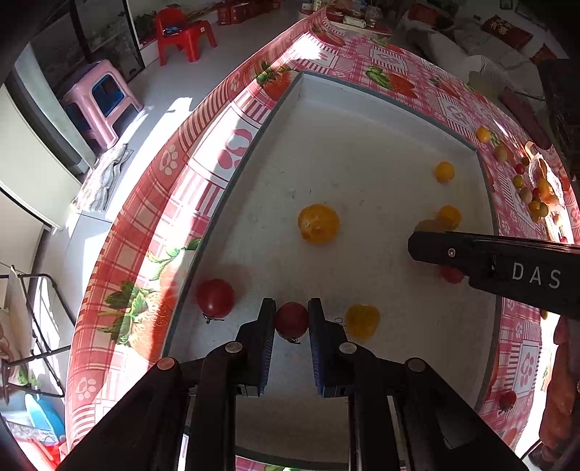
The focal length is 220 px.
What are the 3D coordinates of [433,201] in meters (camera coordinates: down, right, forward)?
(-0.041, 0.125, 0.168)

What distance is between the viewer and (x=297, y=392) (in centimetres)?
11.3

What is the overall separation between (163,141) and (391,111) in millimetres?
1045

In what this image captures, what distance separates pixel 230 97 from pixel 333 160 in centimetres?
10.1

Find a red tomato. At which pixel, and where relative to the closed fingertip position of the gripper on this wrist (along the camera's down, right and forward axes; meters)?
[291,321], offset (0.002, 0.000, -0.022)

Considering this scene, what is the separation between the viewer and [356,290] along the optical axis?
0.14m

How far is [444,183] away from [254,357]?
22.0 cm

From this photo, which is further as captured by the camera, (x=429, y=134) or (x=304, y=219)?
(x=429, y=134)

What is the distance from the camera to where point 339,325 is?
0.300ft

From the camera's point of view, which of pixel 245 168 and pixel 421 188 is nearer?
pixel 245 168

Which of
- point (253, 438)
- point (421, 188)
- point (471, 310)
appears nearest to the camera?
point (253, 438)

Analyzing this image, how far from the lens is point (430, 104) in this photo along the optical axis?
239 millimetres

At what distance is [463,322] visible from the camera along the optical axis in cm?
13.4

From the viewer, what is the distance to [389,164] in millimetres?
175

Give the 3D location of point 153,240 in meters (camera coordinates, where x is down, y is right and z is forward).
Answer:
(-0.005, -0.084, 0.117)

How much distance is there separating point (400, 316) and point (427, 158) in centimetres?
16.2

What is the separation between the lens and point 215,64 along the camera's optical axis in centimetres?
112.0

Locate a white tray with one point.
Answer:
(363,109)

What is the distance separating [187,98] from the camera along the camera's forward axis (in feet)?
3.17
